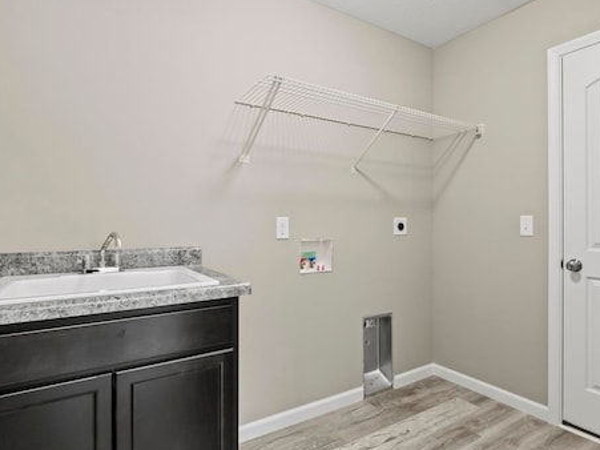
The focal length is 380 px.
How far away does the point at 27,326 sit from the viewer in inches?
43.4

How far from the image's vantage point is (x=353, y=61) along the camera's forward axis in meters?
2.39

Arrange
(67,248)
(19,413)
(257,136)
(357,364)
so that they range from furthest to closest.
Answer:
(357,364)
(257,136)
(67,248)
(19,413)

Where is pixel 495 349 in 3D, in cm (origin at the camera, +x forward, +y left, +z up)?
(233, -127, -80)

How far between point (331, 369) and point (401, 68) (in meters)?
2.08

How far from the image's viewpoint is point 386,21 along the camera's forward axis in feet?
7.93

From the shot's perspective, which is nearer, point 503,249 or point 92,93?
point 92,93

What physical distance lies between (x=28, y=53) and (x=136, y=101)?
40cm

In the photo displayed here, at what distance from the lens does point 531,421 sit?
2052 millimetres

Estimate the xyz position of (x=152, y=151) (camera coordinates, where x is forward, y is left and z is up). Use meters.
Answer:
(1.79, 0.67, 0.34)

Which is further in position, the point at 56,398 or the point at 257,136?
the point at 257,136

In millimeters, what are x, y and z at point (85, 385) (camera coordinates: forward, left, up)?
(1166, 628, -475)

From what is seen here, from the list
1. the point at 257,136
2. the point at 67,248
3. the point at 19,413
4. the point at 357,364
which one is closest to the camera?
the point at 19,413

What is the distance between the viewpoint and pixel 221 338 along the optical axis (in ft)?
4.54

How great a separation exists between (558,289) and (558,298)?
5 cm

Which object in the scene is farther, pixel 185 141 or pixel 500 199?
pixel 500 199

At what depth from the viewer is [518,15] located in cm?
220

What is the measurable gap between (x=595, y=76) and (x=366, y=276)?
5.46ft

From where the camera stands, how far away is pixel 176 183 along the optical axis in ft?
6.04

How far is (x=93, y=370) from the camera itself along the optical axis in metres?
1.18

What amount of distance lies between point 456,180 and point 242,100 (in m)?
1.55

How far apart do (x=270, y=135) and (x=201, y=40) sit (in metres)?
0.56

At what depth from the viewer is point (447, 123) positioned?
231 cm
